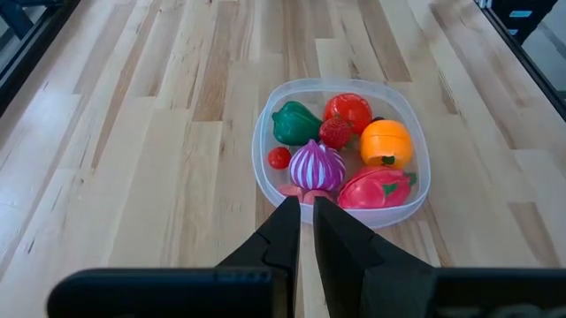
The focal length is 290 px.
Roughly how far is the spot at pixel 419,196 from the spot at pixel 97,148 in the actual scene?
Roughly 37 cm in a straight line.
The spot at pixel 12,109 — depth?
About 37 cm.
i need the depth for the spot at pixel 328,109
Close to 33 cm.
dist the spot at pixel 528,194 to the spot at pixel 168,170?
About 41 cm, straight-line.
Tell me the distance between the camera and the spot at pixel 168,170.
Close to 32 cm.
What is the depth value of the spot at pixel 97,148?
Maybe 34 cm.
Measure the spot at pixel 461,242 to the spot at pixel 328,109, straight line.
Around 20 cm.
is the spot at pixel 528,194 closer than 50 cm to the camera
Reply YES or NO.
YES
